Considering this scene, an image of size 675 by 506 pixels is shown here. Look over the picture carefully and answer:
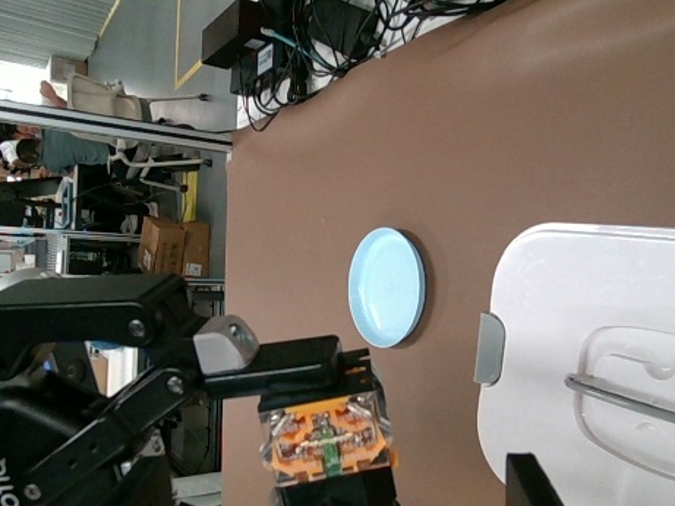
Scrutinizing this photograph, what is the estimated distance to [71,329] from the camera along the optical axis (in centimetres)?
15.6

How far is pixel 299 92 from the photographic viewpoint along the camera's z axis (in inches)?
45.58

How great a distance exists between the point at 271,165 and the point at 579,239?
3.003 feet

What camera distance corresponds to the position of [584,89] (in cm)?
60.4

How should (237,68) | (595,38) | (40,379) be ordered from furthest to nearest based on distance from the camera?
(237,68), (595,38), (40,379)

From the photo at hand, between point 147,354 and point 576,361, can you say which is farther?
point 576,361

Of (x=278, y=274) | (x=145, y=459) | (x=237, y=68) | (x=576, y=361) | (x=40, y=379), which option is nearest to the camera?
(x=145, y=459)

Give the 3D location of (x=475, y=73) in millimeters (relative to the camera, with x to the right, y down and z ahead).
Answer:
(185, -241, 750)

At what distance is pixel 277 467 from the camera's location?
0.15 m

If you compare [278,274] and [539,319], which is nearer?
[539,319]

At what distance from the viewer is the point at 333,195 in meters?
1.04

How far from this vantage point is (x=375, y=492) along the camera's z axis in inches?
5.84

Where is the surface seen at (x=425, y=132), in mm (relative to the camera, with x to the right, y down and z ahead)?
(130, -178, 831)

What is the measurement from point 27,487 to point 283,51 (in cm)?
114.2

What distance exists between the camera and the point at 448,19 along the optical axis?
0.81 m

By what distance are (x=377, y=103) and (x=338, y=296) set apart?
13.36 inches

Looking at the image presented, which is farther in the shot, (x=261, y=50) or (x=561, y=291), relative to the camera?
(x=261, y=50)

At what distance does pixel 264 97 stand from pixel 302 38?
0.20 m

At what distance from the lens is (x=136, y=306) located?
0.15 metres

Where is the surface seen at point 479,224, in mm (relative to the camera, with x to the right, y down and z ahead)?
(185, -37, 730)

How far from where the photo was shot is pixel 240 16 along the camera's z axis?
1.22 metres

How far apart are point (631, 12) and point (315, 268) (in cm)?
68.7

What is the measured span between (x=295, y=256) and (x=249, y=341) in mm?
1003
